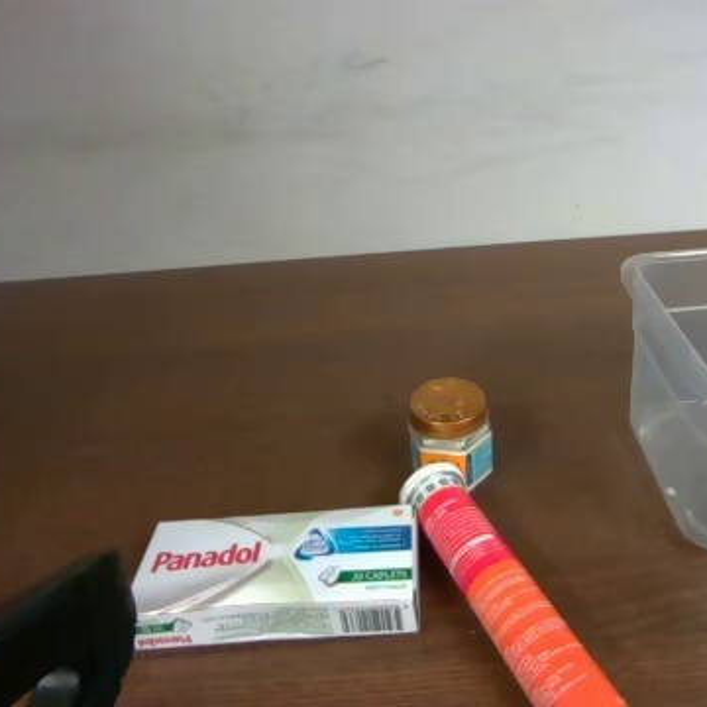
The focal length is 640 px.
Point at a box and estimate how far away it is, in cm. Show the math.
Position in the image: (297, 576)
Opposite edges: (271, 515), (279, 637)
Size in pixels = √((279 − 271)² + (637 − 515)²) = 122 px
Real size ≈ 5.3 cm
Depth = focal length × real size ÷ size in pixels = 640 × 5.3 ÷ 122 = 27.8 cm
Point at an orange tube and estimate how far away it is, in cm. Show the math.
Position in the image: (472, 546)
Opposite edges: (480, 617), (533, 579)
Size in pixels = √((533 − 480)² + (617 − 579)²) = 65 px
Real size ≈ 2.6 cm
Depth = focal length × real size ÷ size in pixels = 640 × 2.6 ÷ 65 = 25.6 cm
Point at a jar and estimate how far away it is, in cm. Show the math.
Position in the image: (450, 431)
Opposite edges: (411, 432), (489, 432)
Size in pixels = 489 − 411 = 78 px
Real size ≈ 4.0 cm
Depth = focal length × real size ÷ size in pixels = 640 × 4.0 ÷ 78 = 32.8 cm
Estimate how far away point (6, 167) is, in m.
0.574
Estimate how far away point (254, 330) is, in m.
0.510
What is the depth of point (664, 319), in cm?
28.2
